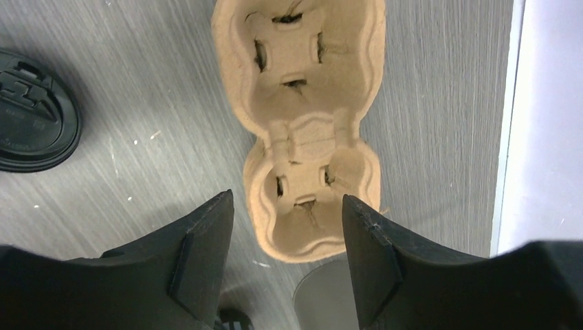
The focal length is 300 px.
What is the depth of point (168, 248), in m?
0.079
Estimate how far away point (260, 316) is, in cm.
38.1
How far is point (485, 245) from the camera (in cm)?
44.8
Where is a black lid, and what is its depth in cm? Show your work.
Position in the image: (39, 110)
Opposite edges: (40, 64), (40, 170)
Span in the image = 170 - 64 = 106 px
Actual span ~ 8.0 cm
Depth = focal length * actual span / span in the image = 300 * 8.0 / 106 = 22.6 cm
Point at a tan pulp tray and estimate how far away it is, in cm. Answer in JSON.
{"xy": [300, 48], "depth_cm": 22.3}
